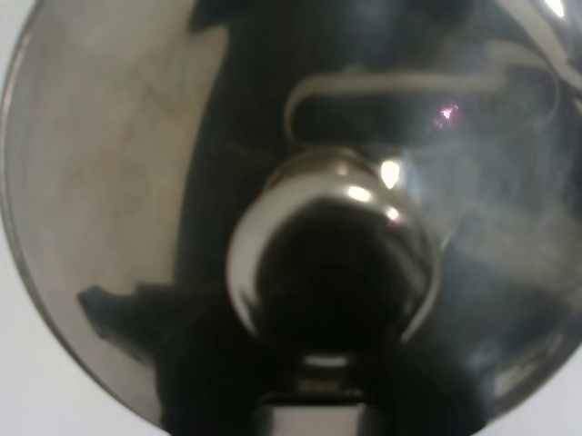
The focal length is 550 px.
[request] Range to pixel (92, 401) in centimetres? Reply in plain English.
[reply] Pixel (92, 401) sits about 30.9 cm away.
